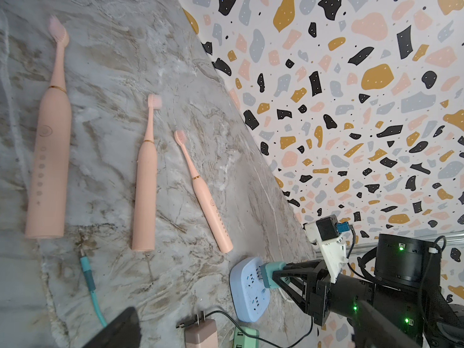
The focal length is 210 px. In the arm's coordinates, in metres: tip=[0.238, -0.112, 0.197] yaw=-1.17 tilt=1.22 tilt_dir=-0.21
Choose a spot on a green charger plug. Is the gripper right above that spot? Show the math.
Green charger plug: at (270, 273)
Spot straight below the gripper: (63, 306)
Error right in the picture: about 0.290 m
Error up in the picture: about 0.042 m
Picture right, in the arm's axes = (cos(yaw), sin(yaw)) = (cos(-1.17), sin(-1.17)) = (0.390, -0.921)
Picture up, in the arm's axes = (-sin(yaw), cos(yaw)) = (0.921, 0.390)
Move = error right * picture right + error up * picture up = 0.290 * (0.390, -0.921) + 0.042 * (0.921, 0.390) = (0.152, -0.251) m
Target = tip + move = (0.238, -0.112) + (0.152, -0.251) = (0.390, -0.363) m
Length of the move = sqrt(0.152^2 + (-0.251)^2) = 0.293 m
Lined up (within 0.02 m)? 0.293 >= 0.02, so no
